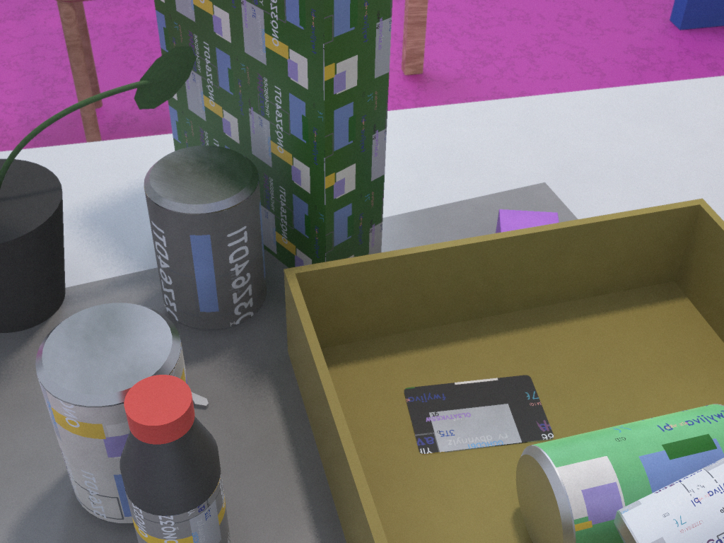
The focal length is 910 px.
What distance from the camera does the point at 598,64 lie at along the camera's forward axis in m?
2.31

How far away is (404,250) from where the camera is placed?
59.0 cm

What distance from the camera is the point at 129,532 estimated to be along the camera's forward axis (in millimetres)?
516

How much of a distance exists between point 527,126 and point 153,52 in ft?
5.47

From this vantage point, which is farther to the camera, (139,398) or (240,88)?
(240,88)

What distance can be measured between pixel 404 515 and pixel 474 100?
174.5cm

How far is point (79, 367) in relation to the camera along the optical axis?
0.46 metres

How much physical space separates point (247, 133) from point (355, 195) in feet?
0.30

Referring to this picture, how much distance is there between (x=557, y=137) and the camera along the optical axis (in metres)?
0.83

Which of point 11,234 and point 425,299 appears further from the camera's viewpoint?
point 425,299

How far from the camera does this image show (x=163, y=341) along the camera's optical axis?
476 millimetres

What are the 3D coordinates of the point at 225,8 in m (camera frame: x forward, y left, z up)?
(0.593, 0.089, 0.172)

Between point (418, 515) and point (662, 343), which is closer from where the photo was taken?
point (418, 515)

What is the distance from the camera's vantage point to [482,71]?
2269mm

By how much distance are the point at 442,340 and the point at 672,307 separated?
0.17 m

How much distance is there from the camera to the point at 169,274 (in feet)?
2.00

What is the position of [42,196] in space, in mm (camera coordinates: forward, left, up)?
(604, 212, 50)
